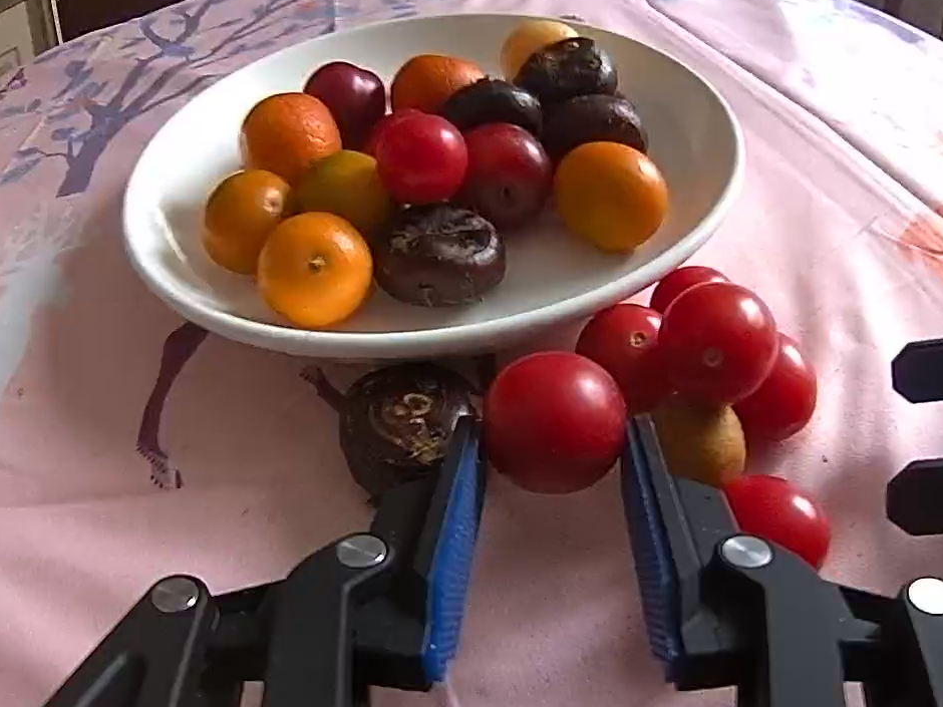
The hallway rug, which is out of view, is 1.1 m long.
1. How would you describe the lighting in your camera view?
Soft daylight, brighter at the upper right
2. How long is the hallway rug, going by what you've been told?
1.1 m
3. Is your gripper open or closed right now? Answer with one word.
Open
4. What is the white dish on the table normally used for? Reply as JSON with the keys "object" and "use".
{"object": "white dish", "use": "holding or serving food"}
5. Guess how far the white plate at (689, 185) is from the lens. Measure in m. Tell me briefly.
About 0.232 m.
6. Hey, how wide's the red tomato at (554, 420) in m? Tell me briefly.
It measures about 0.027 m.
